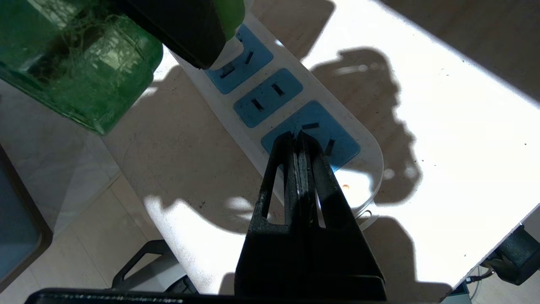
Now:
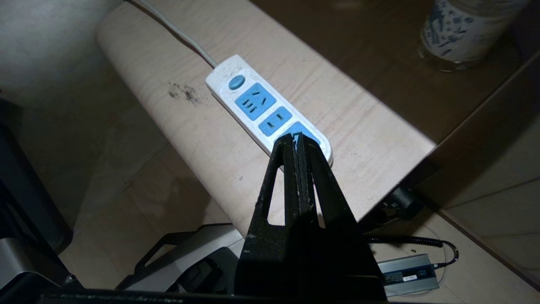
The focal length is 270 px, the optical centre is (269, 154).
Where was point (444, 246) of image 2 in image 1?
hidden
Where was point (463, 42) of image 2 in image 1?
out of view
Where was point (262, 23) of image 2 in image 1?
out of view
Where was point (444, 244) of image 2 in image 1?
hidden
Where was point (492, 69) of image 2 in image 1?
out of view
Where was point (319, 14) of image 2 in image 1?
out of view
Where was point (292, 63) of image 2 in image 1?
out of view
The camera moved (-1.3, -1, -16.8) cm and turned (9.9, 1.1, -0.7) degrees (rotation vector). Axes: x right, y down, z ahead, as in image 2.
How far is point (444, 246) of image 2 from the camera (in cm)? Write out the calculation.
Match in image 1: hidden, so can't triangulate
Estimated depth: about 90.2 cm
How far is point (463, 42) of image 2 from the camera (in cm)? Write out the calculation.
Match in image 1: out of view, so can't triangulate
Estimated depth: about 23.7 cm
